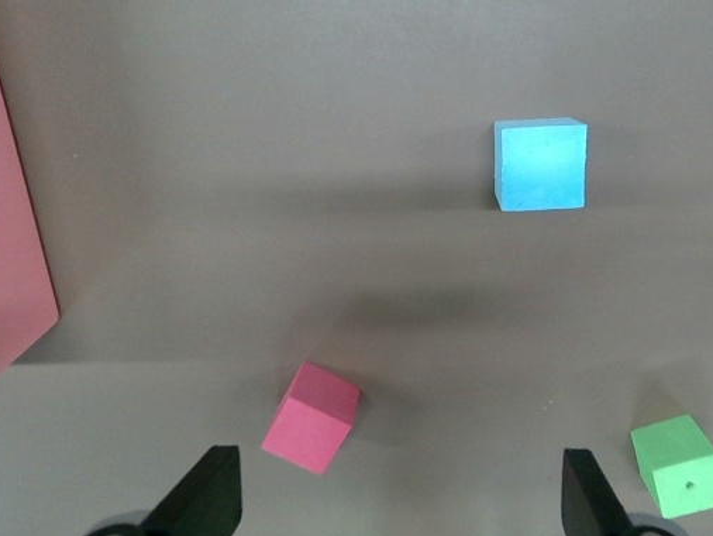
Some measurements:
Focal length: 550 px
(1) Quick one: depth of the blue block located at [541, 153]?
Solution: 38.6 cm.
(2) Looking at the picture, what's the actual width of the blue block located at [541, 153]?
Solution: Close to 6.4 cm.
